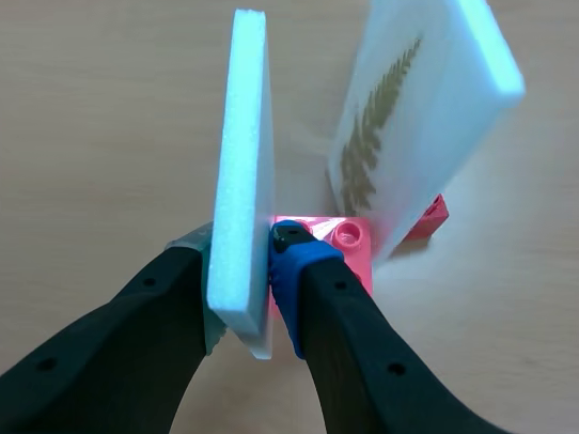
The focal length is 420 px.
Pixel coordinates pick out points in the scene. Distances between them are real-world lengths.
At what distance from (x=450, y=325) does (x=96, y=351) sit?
5.87 inches

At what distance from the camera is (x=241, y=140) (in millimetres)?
82

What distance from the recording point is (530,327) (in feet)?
0.57

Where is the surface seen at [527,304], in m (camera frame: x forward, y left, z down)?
(0.178, -0.104, 0.038)

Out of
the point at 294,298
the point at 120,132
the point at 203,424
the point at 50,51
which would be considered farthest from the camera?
the point at 50,51

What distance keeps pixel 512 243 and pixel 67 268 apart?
0.20 metres

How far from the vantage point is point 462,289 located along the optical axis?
0.18m

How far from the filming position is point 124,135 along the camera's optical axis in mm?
210

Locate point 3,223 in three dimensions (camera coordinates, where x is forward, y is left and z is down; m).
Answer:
(0.189, 0.129, 0.003)

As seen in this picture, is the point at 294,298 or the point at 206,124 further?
the point at 206,124

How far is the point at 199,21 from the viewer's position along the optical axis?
0.796ft

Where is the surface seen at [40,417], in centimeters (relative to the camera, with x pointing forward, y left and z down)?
(5.2, 3.1, 2.5)

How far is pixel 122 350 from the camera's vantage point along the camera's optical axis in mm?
71

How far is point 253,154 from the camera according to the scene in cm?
8.1

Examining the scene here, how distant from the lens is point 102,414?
0.211ft

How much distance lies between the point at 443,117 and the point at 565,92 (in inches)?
7.44

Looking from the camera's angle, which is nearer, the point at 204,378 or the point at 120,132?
the point at 204,378

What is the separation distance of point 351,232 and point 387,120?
0.116 feet

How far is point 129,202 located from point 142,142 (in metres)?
0.03

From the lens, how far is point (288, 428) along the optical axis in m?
0.16

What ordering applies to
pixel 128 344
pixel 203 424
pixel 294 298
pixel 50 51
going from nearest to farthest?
pixel 128 344 < pixel 294 298 < pixel 203 424 < pixel 50 51

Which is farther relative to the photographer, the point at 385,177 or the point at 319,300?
the point at 385,177

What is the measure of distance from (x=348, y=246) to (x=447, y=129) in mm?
50
